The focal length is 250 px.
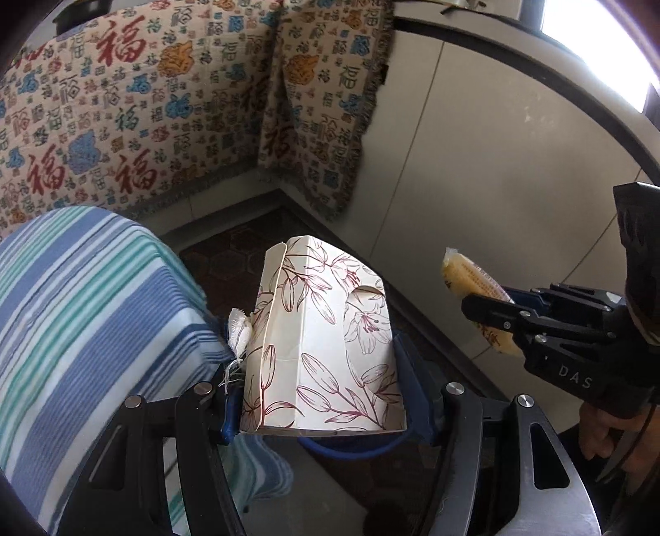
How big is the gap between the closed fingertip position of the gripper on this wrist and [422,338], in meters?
0.681

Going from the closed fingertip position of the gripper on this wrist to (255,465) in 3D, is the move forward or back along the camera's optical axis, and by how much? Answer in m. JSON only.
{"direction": "forward", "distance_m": 0.022}

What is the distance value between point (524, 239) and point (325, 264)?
1.522 feet

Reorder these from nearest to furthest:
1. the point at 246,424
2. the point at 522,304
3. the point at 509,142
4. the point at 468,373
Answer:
the point at 246,424
the point at 522,304
the point at 509,142
the point at 468,373

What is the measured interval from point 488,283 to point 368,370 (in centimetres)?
11.1

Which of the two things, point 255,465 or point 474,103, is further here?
point 474,103

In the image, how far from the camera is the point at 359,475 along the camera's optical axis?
454mm

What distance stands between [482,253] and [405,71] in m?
0.411

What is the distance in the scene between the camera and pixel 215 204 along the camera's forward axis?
783 mm

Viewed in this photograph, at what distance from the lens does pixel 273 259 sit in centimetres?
10.3

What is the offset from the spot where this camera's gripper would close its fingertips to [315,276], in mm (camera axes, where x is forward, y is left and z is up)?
(-41, 4, 34)

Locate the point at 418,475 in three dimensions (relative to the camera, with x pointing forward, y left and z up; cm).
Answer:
(45.7, -22.9, -50.9)

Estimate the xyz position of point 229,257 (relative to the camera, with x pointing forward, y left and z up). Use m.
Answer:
(0.819, 0.333, 0.051)

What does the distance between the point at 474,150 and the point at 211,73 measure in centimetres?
62.6

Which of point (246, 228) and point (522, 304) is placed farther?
point (246, 228)

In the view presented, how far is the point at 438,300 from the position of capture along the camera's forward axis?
1.984 feet

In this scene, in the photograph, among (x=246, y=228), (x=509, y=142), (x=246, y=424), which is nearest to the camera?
(x=246, y=424)

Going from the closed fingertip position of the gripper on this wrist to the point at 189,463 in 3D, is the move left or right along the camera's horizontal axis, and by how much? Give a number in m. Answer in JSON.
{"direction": "left", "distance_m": 0.032}

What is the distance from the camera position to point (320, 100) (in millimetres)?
508

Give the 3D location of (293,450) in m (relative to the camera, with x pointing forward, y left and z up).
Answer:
(0.480, 0.079, -0.412)

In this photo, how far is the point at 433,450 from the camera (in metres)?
0.504

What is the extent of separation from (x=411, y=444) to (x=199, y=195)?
943 mm

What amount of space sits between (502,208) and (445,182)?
0.421ft

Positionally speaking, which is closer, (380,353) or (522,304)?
(380,353)

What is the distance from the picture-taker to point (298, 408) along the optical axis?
2.65 inches

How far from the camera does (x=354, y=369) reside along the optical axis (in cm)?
8.5

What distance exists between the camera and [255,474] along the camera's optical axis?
0.467 ft
